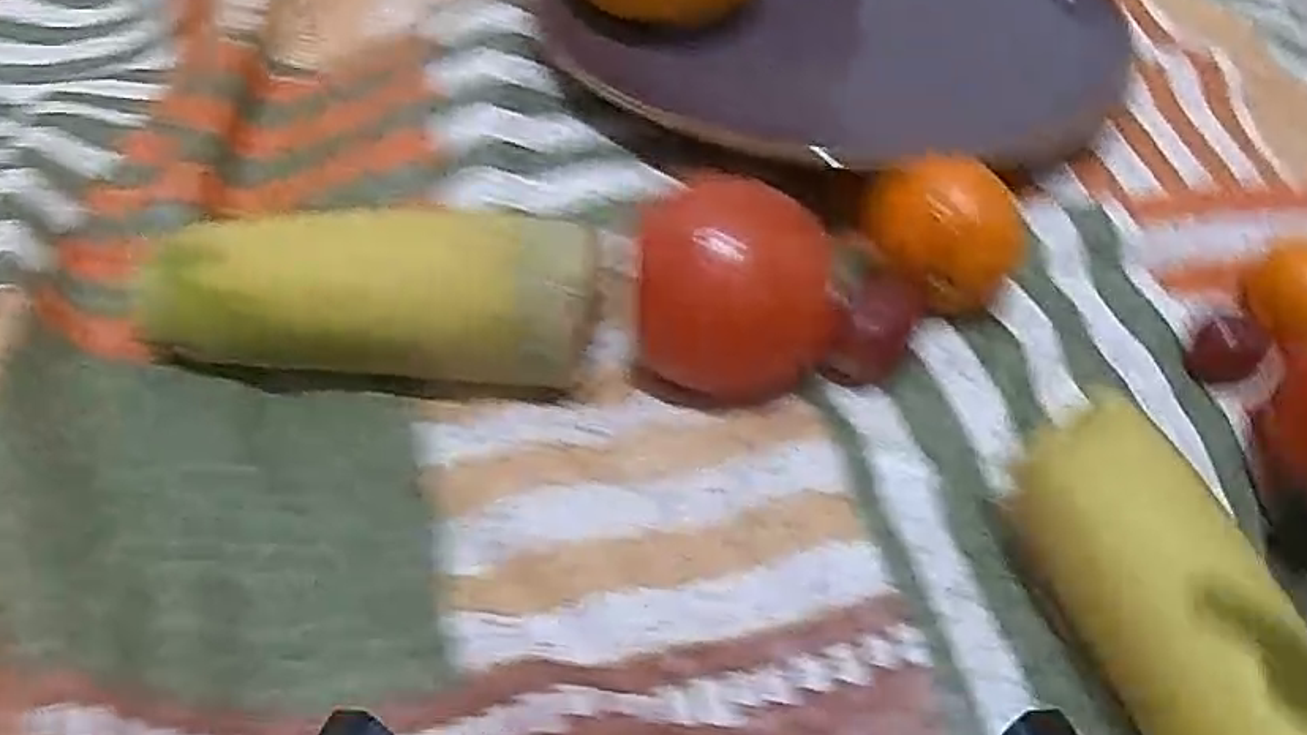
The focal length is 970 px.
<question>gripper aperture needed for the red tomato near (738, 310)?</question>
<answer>About 0.041 meters.</answer>
